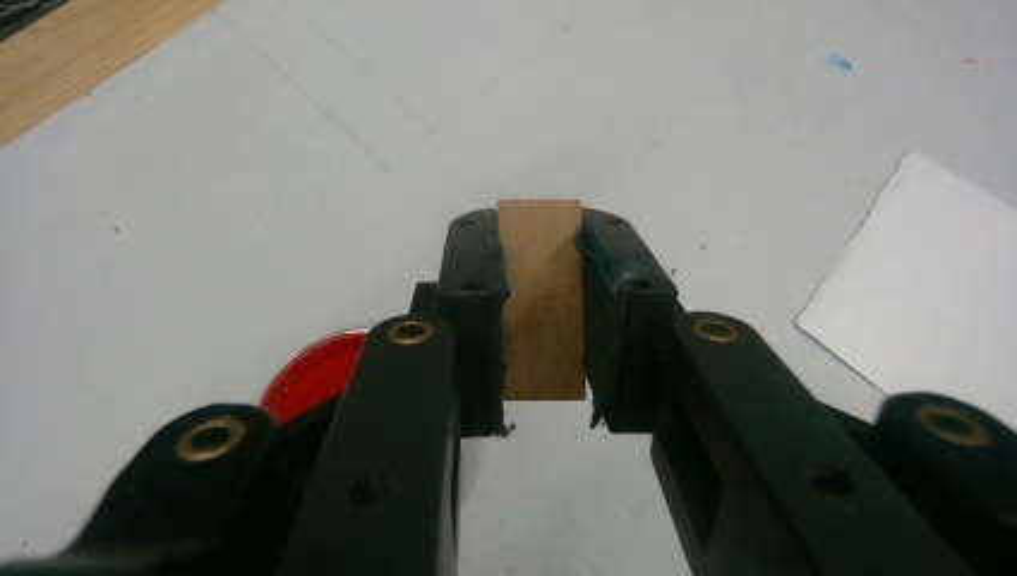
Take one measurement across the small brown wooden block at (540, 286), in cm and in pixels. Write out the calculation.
Physical span ~ 4.0 cm
Endpoints: (539, 199), (543, 398)
Apparent span = sqrt((543 - 539)**2 + (398 - 199)**2) = 199 px
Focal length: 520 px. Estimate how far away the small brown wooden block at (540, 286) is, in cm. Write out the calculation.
Depth = focal length * physical span / apparent span = 520 * 4.0 / 199 = 10.5 cm
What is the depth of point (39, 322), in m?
0.227
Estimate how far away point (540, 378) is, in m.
0.103
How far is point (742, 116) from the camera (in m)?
0.246
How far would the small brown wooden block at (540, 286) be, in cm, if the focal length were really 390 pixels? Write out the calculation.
Depth = focal length * physical span / apparent span = 390 * 4.0 / 199 = 7.8 cm
